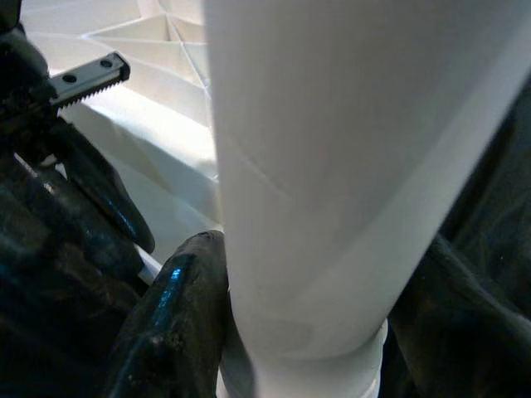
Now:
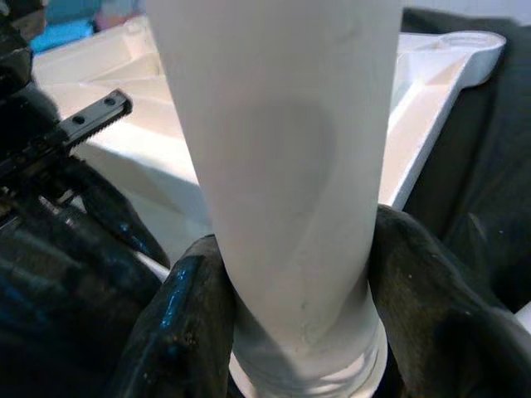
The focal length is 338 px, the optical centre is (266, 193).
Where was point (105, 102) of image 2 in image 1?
[101, 63]
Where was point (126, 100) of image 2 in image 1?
[124, 65]
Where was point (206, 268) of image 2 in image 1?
on the gripper
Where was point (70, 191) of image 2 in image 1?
[52, 157]
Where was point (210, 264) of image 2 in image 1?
on the gripper
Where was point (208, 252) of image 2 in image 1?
on the gripper
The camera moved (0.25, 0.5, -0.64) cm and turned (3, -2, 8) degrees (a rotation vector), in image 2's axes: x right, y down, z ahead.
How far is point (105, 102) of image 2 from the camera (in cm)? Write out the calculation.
Match in image 1: (101, 63)
Lens distortion: small
Corrected for the turn = (101, 63) rotated by (-3, 2, -8) degrees = (103, 107)
Shift in y = 107 - 102 = 5 px, too small to triangulate
Depth by eye ~ 18.4 cm
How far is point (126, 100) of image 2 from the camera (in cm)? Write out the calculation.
Match in image 1: (124, 65)
Lens distortion: small
Corrected for the turn = (124, 65) rotated by (-3, 2, -8) degrees = (125, 106)
Shift in y = 106 - 100 = 6 px, too small to triangulate
Depth by eye ~ 18.6 cm
